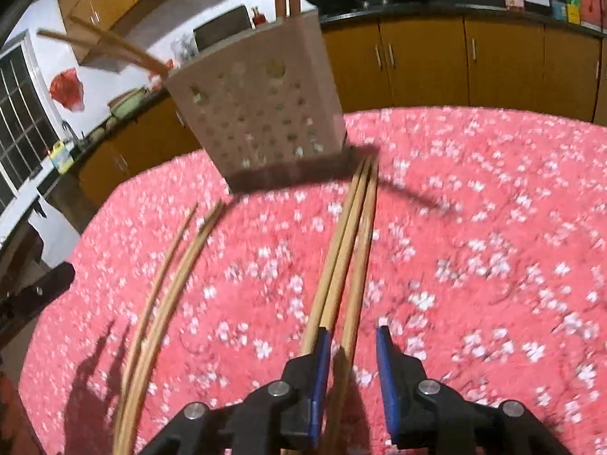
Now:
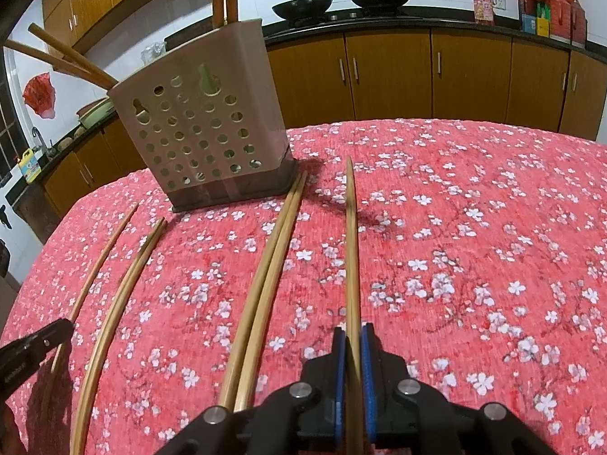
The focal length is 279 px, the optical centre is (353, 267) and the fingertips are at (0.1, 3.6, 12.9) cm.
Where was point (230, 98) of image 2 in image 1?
[293, 84]
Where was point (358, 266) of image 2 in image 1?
[424, 245]
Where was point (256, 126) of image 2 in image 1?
[320, 112]
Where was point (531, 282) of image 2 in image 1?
[575, 264]
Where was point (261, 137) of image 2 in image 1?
[325, 121]
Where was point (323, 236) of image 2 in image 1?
[389, 216]
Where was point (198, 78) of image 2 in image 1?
[261, 65]
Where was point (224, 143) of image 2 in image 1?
[287, 127]
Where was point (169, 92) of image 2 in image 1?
[230, 79]
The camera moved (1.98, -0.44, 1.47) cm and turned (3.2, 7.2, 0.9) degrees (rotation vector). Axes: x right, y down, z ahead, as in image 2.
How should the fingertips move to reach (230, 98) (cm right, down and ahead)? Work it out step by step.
In image 1: (293, 84)
Lens distortion: too large to triangulate
Depth by eye: about 15.4 cm
Right of the camera: about -8.6 cm
Down from the camera: about -11.8 cm
From the fingertips = (right, down, depth) - fingertips = (-8.6, -11.8, 15.4) - (0.1, 3.6, 12.9) = (-8.7, -15.4, 2.5) cm
Between the fingers? no
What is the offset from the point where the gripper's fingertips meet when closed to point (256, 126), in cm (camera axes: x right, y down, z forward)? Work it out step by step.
In image 1: (320, 112)
Lens distortion: too large to triangulate
Depth by eye: about 17.5 cm
Right of the camera: about -7.0 cm
Down from the camera: about -10.2 cm
From the fingertips = (right, down, depth) - fingertips = (-7.0, -10.2, 17.5) - (0.1, 3.6, 12.9) = (-7.1, -13.8, 4.6) cm
Between the fingers? no
